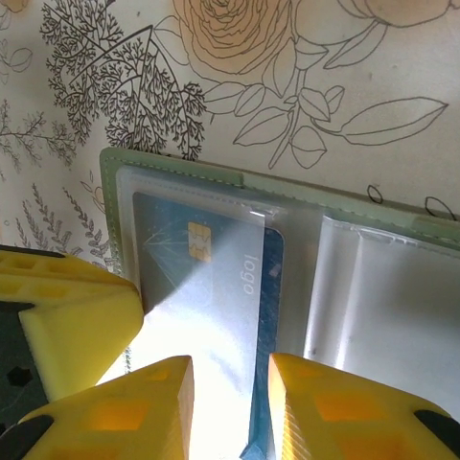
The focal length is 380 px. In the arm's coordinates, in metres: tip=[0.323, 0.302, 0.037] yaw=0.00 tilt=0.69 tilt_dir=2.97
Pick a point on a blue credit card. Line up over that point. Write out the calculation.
Blue credit card: pixel (210, 264)
Where the gripper would land: (269, 339)
Gap right in the picture ≈ -0.020 m
Gap up in the picture ≈ 0.019 m
Picture right, in the arm's axes = (cos(yaw), sin(yaw)) = (cos(0.00), sin(0.00)) = (1.000, 0.000)
Picture up, in the arm's axes = (-sin(yaw), cos(yaw)) = (0.000, 1.000)
Move = gap right × picture right + gap up × picture up = -0.020 × (1.000, 0.000) + 0.019 × (0.000, 1.000) = (-0.020, 0.019) m
New position = tip + move = (0.323, 0.302) + (-0.020, 0.019) = (0.303, 0.321) m
Distance to move = √((-0.020)² + 0.019²) = 0.028 m
Already lined up (within 0.02 m)? 0.028 ≥ 0.02, so no
